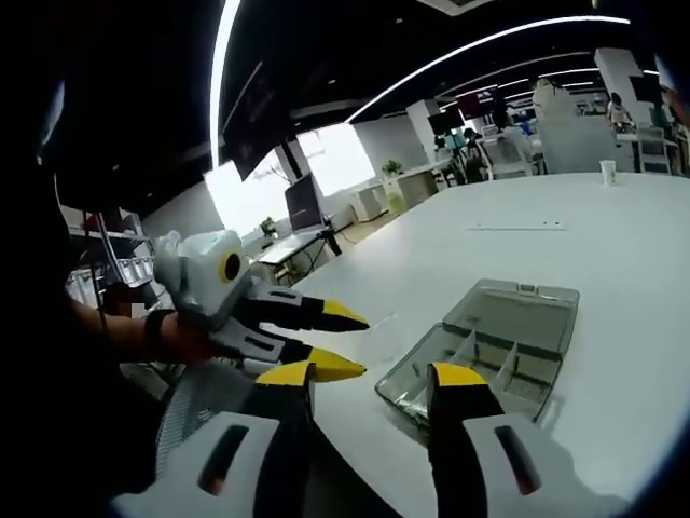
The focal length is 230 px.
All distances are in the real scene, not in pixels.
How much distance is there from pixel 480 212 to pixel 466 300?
505 millimetres

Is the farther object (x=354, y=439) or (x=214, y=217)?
(x=214, y=217)

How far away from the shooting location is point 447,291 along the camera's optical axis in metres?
0.389

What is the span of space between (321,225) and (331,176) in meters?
4.471

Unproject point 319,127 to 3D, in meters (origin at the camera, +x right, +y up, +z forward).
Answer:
(-1.035, 3.218, 4.744)

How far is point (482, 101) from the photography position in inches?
79.79

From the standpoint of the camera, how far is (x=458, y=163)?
3810 mm

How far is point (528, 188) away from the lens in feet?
2.262

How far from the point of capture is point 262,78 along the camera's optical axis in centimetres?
58.4

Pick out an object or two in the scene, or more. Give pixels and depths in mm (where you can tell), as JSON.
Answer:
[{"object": "box", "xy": [485, 362], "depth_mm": 222}, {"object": "paper cup", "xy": [609, 171]}]

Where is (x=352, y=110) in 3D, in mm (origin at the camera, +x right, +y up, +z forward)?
(-259, 3690, 4688)

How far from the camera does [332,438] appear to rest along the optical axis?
0.211 metres

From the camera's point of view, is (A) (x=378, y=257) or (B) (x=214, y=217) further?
(B) (x=214, y=217)

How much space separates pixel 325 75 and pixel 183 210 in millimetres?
3632

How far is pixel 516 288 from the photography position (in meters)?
0.269

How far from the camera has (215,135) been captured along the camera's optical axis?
89.52 inches

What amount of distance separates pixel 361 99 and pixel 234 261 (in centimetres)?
553.0

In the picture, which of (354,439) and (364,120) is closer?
(354,439)
